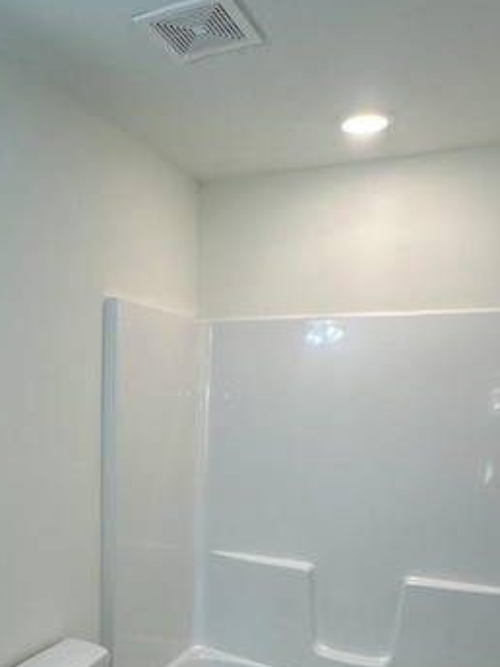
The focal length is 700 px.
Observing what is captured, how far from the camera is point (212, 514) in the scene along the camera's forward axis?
299 cm

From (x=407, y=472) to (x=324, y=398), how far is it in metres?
0.43

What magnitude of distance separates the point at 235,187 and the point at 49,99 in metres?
1.10

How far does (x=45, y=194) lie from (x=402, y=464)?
1621 millimetres

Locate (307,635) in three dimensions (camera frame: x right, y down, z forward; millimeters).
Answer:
(238, 1250, 2766)

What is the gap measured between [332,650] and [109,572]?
1.03 m

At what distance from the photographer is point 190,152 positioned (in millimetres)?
2793

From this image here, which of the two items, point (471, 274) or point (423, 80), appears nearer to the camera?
point (423, 80)

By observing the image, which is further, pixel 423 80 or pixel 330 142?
pixel 330 142

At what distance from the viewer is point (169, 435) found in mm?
2773

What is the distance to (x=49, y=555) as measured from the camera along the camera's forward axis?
2.04 m

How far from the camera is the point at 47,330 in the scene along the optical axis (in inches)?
82.0

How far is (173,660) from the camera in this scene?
8.87ft

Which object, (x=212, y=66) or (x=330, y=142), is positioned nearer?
(x=212, y=66)

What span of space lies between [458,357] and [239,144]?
3.63 feet

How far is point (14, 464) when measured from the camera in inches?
75.3

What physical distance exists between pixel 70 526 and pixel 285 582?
1071 millimetres

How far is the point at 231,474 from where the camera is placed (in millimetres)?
2983

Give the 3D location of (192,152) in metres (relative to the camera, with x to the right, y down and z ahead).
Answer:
(-0.23, -0.63, 2.79)

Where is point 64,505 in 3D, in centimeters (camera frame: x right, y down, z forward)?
(-59, 55, 214)

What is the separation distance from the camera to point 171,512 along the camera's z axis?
2.78 m
